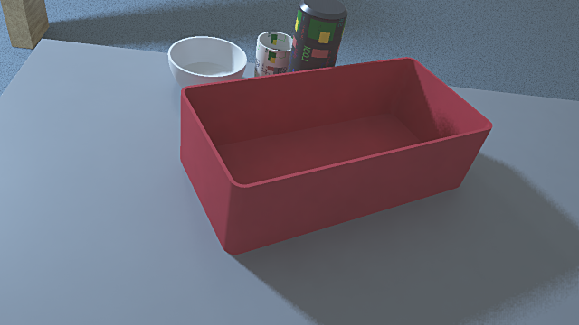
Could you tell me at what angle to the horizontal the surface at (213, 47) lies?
79 degrees

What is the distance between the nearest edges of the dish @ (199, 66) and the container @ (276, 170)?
0.074 m

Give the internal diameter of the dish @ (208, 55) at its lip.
0.089 m

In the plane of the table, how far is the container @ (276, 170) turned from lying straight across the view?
27 degrees

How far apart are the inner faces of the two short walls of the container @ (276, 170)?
0.276 m

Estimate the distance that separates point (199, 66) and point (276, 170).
0.204 m

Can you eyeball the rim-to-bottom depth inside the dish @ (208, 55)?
0.031 m

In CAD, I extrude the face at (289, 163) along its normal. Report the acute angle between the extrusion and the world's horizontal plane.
90 degrees

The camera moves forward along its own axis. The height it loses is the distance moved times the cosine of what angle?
49 degrees

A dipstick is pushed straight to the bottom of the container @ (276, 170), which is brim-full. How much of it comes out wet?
0.080 m

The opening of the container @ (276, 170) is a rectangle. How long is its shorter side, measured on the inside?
0.134 m

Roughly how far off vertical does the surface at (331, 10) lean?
88 degrees

